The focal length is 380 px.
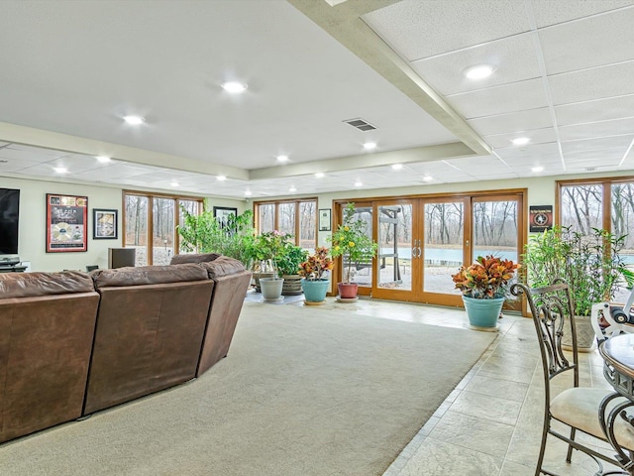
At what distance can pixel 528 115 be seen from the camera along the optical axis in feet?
10.0

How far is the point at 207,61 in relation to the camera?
94.2 inches

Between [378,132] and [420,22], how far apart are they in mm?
2231

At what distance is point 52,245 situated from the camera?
652cm

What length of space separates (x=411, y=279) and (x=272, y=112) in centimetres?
496

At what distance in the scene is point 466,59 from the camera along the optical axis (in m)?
2.13

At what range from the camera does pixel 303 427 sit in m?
2.49

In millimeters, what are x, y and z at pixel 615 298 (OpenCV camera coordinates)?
(4385, 894, 5605)

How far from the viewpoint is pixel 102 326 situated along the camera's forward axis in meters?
2.54

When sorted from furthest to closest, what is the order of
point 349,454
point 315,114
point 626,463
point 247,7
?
point 315,114 > point 349,454 > point 247,7 > point 626,463

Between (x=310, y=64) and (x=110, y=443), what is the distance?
2.62 meters

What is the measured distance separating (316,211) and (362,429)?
6458 mm

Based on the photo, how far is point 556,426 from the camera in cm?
258

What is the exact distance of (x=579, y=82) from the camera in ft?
7.91

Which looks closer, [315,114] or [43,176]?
[315,114]

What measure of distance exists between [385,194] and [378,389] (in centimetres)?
500

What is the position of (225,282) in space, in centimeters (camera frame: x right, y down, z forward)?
(-79, 38, 330)

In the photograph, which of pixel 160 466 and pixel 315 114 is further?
pixel 315 114

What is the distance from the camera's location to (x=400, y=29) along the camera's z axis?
1852 mm

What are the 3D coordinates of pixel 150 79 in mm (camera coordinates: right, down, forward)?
(-1172, -1110, 2682)

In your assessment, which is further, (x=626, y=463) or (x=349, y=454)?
(x=349, y=454)

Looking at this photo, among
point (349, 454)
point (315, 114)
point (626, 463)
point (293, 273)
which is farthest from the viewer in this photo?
point (293, 273)

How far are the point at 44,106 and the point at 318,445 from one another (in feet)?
11.3
